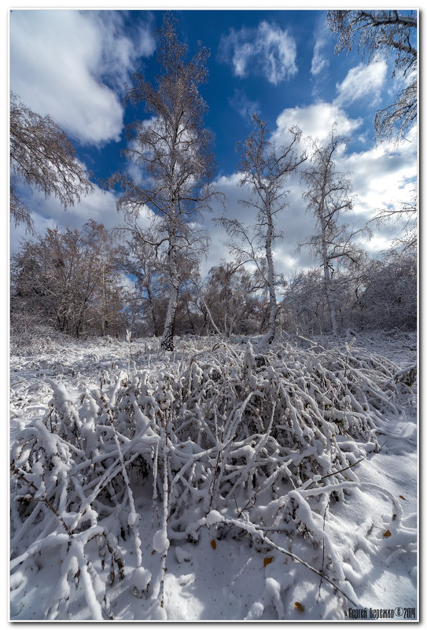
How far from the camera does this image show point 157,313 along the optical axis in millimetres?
17047

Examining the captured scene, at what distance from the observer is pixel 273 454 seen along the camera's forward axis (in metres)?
1.56

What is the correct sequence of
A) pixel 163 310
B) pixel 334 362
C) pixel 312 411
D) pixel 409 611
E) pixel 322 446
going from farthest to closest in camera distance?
pixel 163 310, pixel 334 362, pixel 312 411, pixel 322 446, pixel 409 611

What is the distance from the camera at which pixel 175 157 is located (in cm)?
759

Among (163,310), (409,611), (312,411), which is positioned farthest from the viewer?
(163,310)

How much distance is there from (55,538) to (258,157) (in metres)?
10.8

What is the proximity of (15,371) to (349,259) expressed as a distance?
427 inches

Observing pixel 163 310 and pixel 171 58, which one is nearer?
pixel 171 58

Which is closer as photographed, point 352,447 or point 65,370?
point 352,447

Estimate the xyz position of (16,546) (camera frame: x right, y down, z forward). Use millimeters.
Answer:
(-951, 1118, 1153)

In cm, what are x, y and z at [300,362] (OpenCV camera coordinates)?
(107, 59, 293)

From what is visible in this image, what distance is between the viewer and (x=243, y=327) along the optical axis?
2006 centimetres

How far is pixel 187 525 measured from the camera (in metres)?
1.26

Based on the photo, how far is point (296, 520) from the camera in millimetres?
1203

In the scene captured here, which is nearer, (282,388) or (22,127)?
(282,388)

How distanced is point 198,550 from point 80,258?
13.1 metres

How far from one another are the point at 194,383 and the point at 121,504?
1.06 m

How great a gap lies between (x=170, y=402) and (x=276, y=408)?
827 mm

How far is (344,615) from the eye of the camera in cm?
94

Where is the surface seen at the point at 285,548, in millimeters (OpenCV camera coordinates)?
(343, 1107, 1130)

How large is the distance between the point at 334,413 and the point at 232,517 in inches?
47.0

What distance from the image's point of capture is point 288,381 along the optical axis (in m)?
2.16

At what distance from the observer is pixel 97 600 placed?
894mm
